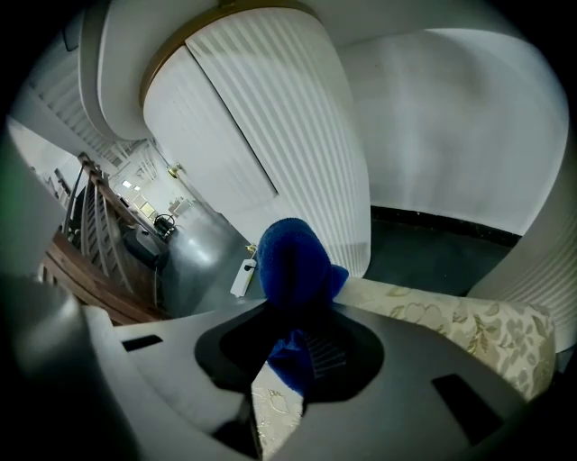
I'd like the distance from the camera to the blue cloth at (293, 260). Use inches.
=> 3.7 in
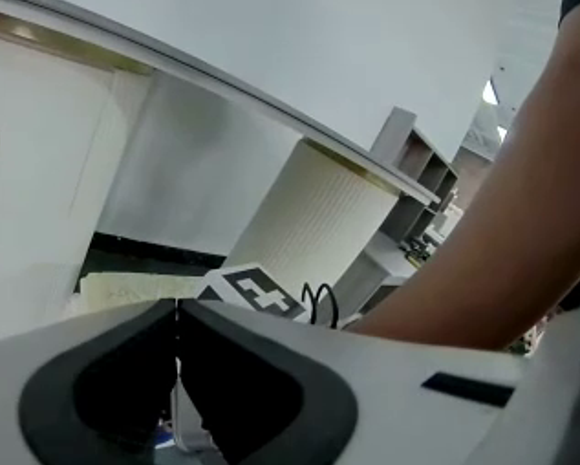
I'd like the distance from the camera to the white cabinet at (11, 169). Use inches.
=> 8.5 in
